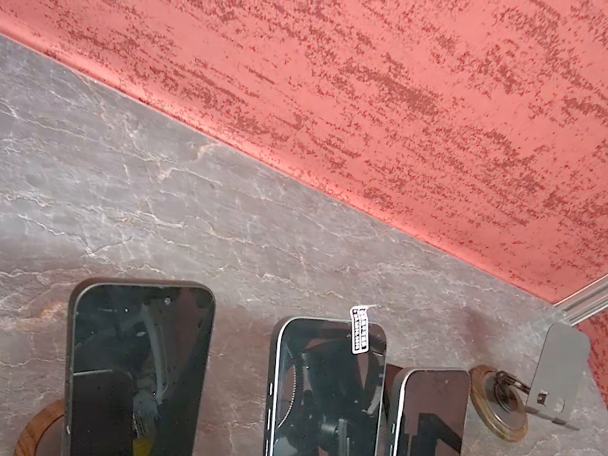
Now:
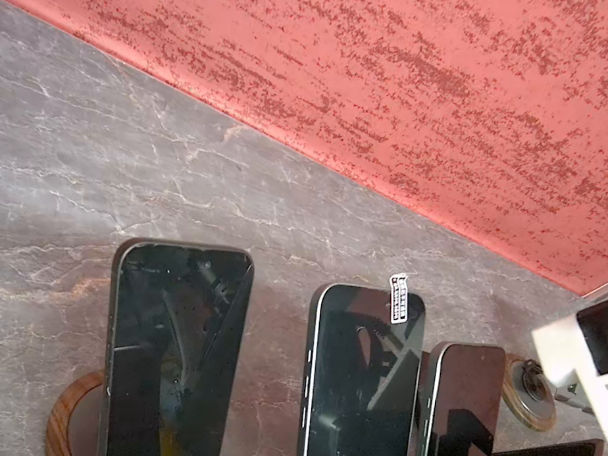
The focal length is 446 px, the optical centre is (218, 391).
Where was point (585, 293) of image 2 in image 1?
[557, 302]
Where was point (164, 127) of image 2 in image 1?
[136, 147]
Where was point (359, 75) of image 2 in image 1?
[330, 93]
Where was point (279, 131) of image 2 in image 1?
[253, 147]
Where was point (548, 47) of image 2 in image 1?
[512, 68]
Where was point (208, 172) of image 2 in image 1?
[181, 191]
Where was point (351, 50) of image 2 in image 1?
[321, 69]
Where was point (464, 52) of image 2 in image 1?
[432, 72]
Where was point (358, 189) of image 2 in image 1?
[333, 204]
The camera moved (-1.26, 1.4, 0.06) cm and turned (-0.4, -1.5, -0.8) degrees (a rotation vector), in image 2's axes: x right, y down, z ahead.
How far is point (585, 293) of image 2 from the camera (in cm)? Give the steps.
Same point in image 1: (557, 302)
Lens distortion: small
With the camera's turn undone = (557, 302) rotated by (0.4, 1.5, 0.8) degrees = (578, 302)
Disparity in y = 302 - 293 = 9 px, too small to triangulate
Estimated depth: about 78.5 cm
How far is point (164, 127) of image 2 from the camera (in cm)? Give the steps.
Same point in image 1: (136, 147)
Lens distortion: small, but non-square pixels can throw off triangulation
Estimated depth: about 44.1 cm
